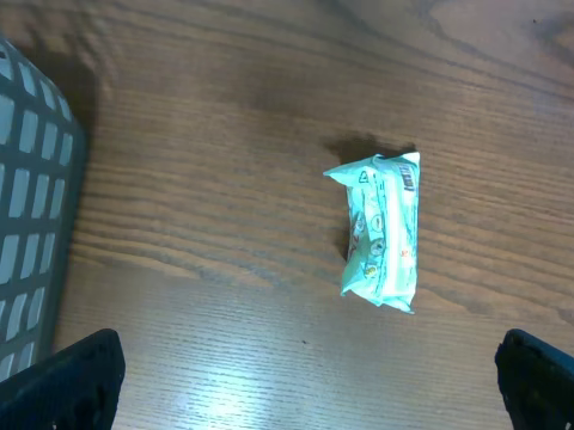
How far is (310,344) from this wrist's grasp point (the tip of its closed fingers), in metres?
0.23

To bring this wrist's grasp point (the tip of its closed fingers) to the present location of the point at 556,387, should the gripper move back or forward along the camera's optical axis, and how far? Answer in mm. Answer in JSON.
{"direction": "back", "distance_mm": 28}

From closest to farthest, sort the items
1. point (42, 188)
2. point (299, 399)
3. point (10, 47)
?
point (10, 47) < point (42, 188) < point (299, 399)

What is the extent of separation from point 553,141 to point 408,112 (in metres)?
0.13

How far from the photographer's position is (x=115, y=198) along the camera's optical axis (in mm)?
320

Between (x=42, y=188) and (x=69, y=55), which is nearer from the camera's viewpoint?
(x=42, y=188)

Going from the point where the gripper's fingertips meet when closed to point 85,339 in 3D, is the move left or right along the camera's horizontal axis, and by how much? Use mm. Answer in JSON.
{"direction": "left", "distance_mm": 49}

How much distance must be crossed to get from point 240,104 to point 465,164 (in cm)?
19.6

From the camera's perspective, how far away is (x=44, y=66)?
1.069 ft

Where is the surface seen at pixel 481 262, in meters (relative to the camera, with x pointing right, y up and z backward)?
(0.163, -0.040, -0.317)

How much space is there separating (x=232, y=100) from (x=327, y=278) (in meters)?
0.17

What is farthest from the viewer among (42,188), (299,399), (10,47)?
(299,399)

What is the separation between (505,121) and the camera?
324mm

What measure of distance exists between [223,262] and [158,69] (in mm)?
168

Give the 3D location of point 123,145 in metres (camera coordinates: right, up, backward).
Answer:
(-0.132, 0.057, -0.322)

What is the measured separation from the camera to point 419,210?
320 mm

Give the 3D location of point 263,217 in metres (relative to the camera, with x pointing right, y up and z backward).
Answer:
(-0.019, -0.002, -0.319)

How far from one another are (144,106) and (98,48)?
0.205 ft

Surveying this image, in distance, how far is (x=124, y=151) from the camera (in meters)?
0.32

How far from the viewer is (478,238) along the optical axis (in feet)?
1.04

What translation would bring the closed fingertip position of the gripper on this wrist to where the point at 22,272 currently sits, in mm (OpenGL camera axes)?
(-160, 0, -140)

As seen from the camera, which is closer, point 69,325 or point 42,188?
point 42,188

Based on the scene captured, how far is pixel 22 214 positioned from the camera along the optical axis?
224mm

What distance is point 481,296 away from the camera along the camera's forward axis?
31.6 cm

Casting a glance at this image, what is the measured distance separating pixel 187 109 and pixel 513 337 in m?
0.30

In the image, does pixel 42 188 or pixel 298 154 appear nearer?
pixel 42 188

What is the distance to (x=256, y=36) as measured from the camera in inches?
12.92
